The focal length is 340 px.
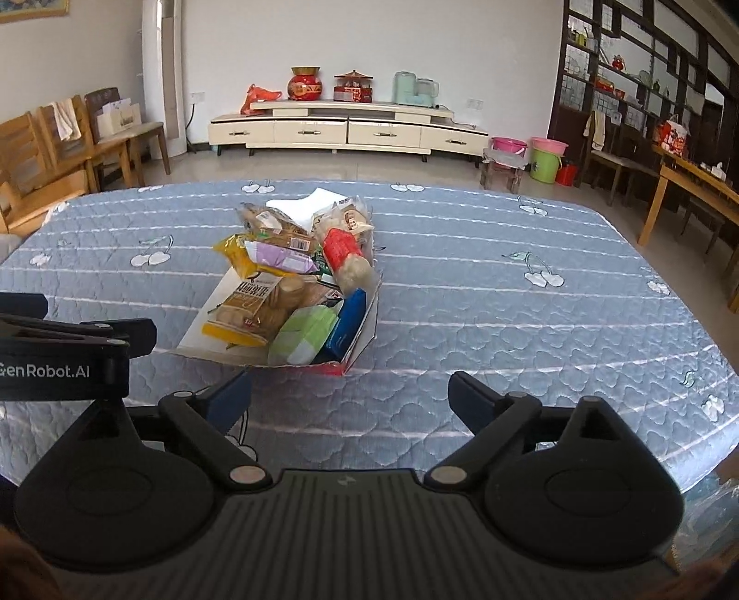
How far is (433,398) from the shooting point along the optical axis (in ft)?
0.842

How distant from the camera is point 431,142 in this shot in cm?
238.3

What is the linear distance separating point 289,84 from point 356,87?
0.514m

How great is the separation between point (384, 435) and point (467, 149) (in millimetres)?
2670

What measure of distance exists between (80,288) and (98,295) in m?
0.044

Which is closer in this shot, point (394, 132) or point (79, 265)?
point (79, 265)

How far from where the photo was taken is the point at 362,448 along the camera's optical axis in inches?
8.66

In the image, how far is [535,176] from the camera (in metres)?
2.408

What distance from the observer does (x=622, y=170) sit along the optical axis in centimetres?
204.5

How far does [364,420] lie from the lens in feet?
0.782

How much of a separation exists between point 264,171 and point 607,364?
7.567 feet

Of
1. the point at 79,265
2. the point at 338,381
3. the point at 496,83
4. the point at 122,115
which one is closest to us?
the point at 338,381

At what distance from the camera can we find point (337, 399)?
25.1 cm

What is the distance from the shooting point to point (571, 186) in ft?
7.982

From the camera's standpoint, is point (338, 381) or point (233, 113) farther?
point (233, 113)

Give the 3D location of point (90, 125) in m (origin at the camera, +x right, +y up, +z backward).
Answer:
(-1.715, 1.146, -1.455)

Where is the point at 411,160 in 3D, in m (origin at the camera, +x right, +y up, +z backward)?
(0.398, 1.130, -2.515)

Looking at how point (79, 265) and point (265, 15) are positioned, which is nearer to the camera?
point (79, 265)

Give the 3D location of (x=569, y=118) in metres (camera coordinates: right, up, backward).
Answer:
(1.772, 1.591, -2.226)

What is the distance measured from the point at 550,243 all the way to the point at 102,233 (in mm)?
735

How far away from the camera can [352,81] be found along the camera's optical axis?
7.141 feet

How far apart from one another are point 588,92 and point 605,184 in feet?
2.929

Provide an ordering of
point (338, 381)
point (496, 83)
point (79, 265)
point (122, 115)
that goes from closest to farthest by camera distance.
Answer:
point (338, 381)
point (79, 265)
point (122, 115)
point (496, 83)
